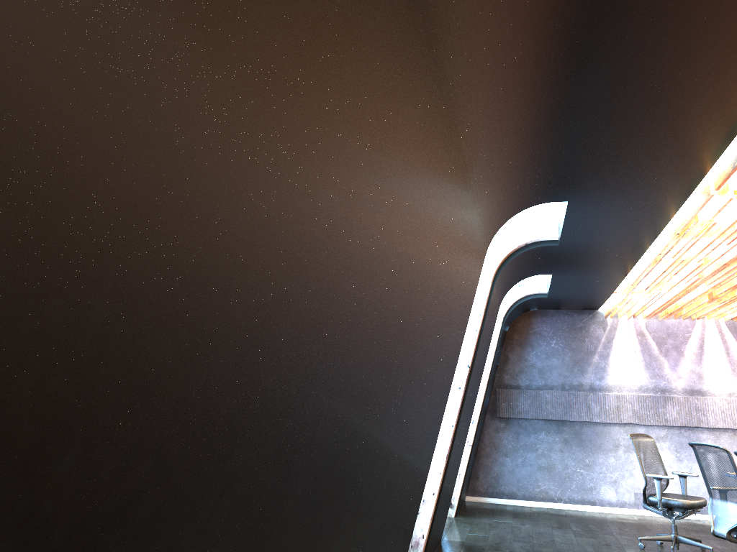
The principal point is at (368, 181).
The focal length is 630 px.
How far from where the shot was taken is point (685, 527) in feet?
28.5

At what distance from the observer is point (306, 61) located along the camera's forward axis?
4.08 feet

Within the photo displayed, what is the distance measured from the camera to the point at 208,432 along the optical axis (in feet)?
3.92

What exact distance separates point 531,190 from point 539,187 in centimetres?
6

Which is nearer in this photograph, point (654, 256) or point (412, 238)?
point (412, 238)

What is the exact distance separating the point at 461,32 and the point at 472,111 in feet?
2.10

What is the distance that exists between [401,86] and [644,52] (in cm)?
158

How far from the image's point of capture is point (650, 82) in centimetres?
317

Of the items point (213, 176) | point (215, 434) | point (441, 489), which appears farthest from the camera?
point (441, 489)

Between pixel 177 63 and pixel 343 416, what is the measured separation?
1.53 m

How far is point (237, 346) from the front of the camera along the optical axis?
4.05 feet

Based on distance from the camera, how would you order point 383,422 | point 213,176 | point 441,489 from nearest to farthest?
point 213,176, point 383,422, point 441,489

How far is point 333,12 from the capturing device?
131 cm

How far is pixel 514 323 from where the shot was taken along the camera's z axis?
35.6 ft

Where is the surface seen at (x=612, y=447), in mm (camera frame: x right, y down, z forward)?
(3840, 4185, 9919)

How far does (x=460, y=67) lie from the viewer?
2.51m

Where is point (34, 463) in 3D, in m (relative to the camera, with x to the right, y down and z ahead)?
(-0.41, 0.35, 0.78)

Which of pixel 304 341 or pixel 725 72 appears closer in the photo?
pixel 304 341

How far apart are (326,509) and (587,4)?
7.07 ft

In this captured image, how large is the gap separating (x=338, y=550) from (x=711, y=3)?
2611 mm

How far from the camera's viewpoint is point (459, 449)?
6.74 m

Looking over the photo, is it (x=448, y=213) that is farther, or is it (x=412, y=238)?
(x=448, y=213)

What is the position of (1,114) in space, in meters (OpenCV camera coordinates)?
(-0.37, -0.07, 0.63)
